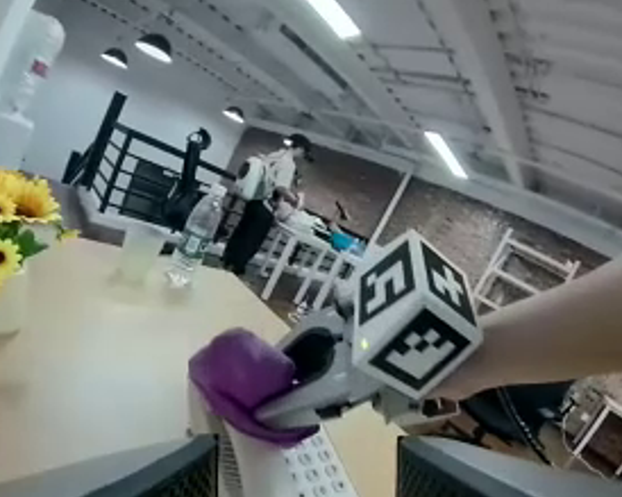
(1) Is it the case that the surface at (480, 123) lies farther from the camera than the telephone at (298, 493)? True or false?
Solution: true
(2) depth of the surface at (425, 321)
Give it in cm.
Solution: 18.2
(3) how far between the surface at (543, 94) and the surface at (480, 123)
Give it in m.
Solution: 1.278
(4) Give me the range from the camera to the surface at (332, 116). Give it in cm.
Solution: 576.7
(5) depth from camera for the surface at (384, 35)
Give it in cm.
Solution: 332.7
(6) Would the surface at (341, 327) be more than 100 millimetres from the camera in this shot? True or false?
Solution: true
